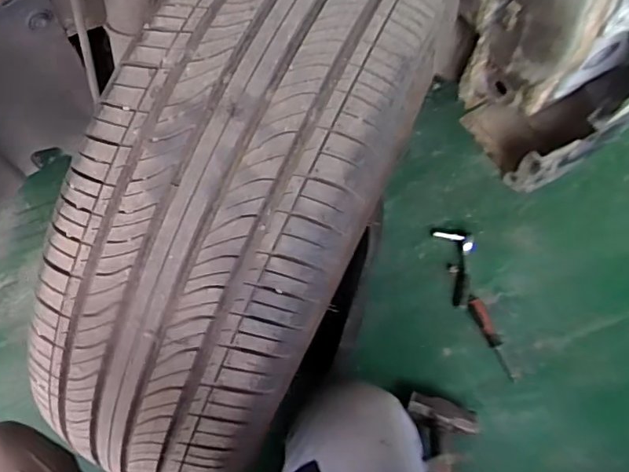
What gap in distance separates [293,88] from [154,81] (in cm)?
9.4

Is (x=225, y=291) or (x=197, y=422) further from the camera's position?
(x=197, y=422)

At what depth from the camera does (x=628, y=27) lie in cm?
60.4

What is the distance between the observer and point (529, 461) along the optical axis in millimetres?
861

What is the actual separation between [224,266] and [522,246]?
32.00 inches

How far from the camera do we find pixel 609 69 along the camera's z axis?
2.331 feet

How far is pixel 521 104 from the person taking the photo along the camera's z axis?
76.7 cm

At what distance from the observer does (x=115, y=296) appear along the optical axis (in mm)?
345

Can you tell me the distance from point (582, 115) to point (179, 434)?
67.0 centimetres

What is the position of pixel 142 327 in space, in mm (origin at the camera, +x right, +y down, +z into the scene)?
(-117, 62, 347)

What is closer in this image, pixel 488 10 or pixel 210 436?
pixel 210 436

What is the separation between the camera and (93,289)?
0.348 meters

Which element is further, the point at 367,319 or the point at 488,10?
the point at 367,319

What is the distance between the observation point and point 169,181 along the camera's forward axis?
335 millimetres

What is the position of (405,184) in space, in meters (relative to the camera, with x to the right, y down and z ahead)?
(0.168, -0.097, 1.025)

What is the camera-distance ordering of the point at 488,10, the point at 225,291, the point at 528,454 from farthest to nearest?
the point at 528,454
the point at 488,10
the point at 225,291

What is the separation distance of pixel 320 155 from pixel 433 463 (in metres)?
0.546

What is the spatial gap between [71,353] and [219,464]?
0.461 ft

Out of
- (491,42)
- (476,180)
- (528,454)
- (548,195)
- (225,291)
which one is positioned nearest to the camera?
(225,291)

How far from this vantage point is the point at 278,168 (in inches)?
13.17

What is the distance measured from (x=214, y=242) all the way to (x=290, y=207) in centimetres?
5.3

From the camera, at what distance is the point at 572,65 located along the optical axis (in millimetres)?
663

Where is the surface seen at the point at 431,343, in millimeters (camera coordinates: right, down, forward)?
(193, 181, 925)
